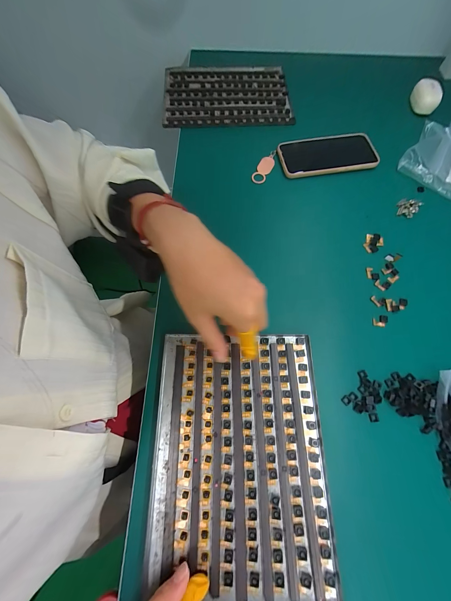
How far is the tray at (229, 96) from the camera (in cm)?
44.7
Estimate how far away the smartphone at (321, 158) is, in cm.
39.0
